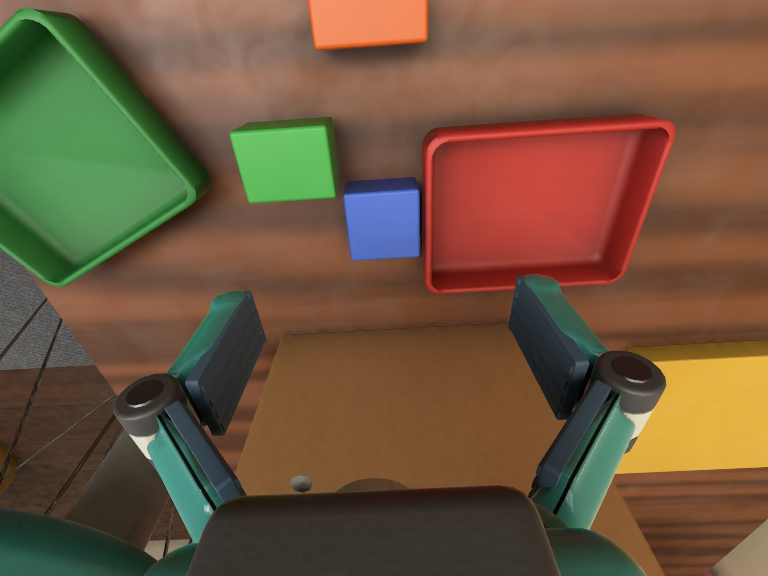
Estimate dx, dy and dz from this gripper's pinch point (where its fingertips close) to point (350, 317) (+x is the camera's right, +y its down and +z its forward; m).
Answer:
(-0.027, 0.016, 0.147)

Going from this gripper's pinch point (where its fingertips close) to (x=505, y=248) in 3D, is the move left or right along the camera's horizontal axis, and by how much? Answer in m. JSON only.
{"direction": "right", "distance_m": 0.084}

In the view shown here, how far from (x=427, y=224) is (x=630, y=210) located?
125 millimetres

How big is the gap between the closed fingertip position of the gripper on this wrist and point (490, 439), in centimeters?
11.9

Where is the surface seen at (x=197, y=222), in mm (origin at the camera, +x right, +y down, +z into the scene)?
(-124, -44, 237)

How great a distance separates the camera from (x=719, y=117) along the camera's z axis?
0.205 metres

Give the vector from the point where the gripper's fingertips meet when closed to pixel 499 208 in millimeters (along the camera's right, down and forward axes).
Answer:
(74, -59, 93)

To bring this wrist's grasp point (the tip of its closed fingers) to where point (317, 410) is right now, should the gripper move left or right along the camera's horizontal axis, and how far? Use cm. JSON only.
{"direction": "left", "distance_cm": 4.3}

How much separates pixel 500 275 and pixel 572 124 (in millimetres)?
99

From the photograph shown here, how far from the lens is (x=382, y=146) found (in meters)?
0.211

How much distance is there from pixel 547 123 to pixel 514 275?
9.6cm

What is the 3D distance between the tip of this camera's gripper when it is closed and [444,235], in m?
0.119

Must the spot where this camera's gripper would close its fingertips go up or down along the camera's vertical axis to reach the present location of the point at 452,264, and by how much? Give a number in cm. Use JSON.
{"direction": "up", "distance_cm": 2.4}

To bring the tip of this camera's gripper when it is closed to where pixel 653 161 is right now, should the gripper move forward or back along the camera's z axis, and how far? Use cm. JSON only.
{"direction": "forward", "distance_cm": 5.9}

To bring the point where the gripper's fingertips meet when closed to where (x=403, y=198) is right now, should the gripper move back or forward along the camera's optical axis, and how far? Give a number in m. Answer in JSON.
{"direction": "forward", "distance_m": 0.066}

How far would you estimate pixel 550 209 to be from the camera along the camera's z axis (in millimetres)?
230

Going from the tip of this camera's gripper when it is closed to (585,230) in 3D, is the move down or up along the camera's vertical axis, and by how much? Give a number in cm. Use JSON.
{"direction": "up", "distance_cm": 4.6}

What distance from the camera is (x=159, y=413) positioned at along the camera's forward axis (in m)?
0.087

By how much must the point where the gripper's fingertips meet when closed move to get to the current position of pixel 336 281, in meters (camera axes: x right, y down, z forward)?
(-0.036, -0.013, 0.128)

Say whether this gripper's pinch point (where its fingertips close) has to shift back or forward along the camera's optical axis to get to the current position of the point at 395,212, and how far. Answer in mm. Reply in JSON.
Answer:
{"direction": "forward", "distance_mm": 71}
